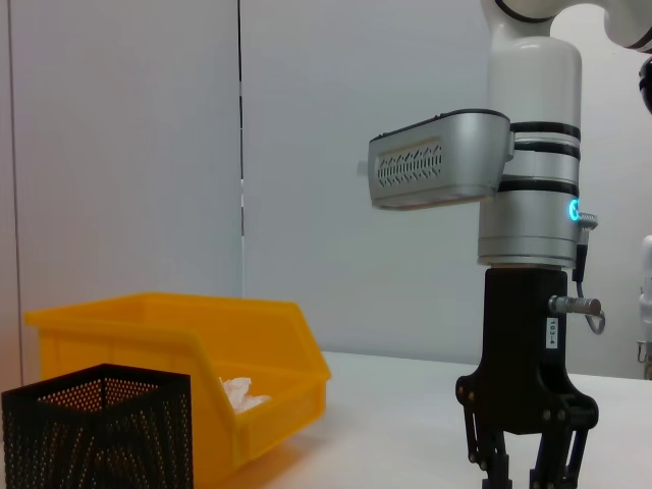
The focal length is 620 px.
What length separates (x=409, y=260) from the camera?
843 millimetres

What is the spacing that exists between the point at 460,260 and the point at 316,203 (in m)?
0.22

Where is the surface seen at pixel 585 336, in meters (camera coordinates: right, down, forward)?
(0.975, 0.329, 2.294)

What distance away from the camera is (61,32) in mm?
610

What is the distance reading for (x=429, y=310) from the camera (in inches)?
32.91

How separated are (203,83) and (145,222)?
0.22m

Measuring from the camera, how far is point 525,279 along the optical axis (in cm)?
34.9

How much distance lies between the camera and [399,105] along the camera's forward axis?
32.99 inches

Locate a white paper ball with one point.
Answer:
(241, 389)

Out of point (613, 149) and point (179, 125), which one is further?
point (613, 149)

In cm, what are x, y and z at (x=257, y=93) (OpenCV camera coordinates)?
(-9.0, -22.5, 91.0)

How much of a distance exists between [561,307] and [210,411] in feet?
0.78

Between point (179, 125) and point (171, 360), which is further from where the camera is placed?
point (179, 125)

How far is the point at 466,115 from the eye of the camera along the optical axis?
1.089 ft

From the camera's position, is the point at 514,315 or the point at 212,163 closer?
the point at 514,315

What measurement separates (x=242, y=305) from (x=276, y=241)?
0.35 m

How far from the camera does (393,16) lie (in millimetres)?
835

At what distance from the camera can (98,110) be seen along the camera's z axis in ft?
2.15
